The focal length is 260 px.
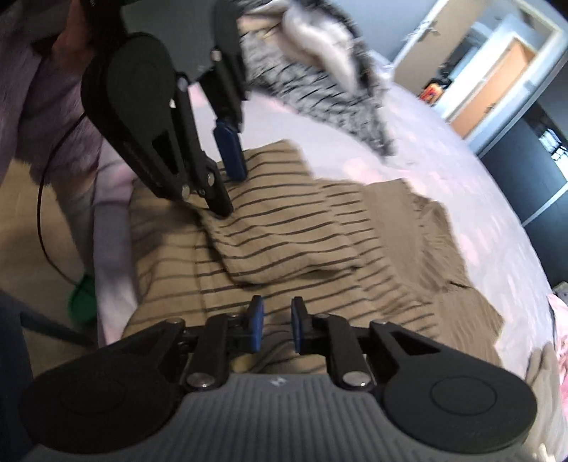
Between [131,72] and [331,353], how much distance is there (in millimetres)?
117

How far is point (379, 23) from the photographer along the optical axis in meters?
1.319

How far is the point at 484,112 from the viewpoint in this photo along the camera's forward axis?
226.3 cm

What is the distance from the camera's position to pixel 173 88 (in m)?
0.094

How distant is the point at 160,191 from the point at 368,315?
157 millimetres

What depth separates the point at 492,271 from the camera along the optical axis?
44.0 centimetres

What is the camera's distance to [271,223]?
0.182 metres

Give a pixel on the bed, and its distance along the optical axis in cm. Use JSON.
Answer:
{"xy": [462, 199], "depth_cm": 55.6}

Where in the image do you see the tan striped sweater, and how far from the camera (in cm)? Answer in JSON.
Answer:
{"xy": [284, 227], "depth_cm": 18.3}

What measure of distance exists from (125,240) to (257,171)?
116 millimetres

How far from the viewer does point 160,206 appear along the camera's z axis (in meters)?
0.169

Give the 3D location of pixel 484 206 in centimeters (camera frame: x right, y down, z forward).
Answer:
(65.8, -10.9, 66.3)

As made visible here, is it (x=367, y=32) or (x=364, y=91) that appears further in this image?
(x=367, y=32)

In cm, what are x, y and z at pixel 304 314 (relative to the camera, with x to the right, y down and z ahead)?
(1.0, 3.2, 11.1)

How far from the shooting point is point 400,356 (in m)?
0.062

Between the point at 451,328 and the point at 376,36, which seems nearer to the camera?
the point at 451,328

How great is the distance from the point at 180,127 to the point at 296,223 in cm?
10.4

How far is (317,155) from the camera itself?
1.099 feet

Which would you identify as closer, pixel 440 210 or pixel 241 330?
pixel 241 330
